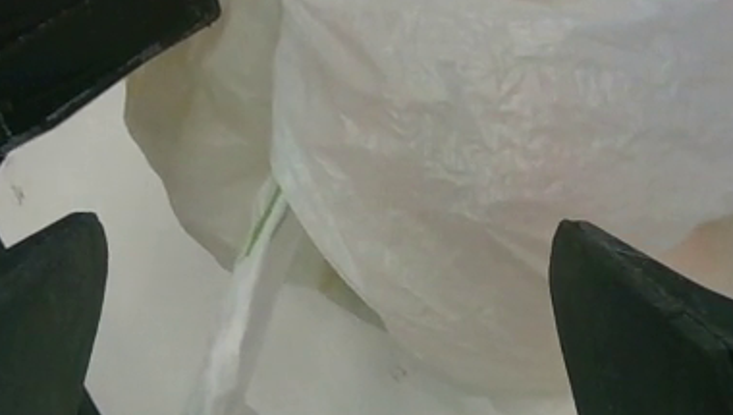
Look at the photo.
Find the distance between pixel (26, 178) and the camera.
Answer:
roughly 500 mm
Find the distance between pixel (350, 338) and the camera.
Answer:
roughly 364 mm
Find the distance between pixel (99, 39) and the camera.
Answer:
roughly 220 mm
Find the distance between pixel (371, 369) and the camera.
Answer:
roughly 357 mm
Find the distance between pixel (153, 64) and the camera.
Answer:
roughly 266 mm
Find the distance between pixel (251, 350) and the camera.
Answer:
roughly 242 mm
